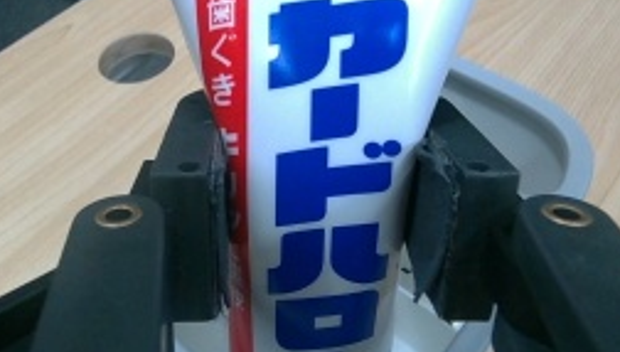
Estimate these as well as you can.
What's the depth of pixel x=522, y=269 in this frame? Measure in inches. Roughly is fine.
Looks like 3 in.
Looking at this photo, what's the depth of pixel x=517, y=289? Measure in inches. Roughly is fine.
Pixel x=517, y=289 sits about 3 in away.
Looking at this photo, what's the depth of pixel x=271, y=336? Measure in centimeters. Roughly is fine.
11 cm from the camera.
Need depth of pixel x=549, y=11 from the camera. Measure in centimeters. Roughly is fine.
I'd say 36 cm.
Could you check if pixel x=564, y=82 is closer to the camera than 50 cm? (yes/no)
yes
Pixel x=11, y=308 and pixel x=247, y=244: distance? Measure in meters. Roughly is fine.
The distance is about 0.04 m.
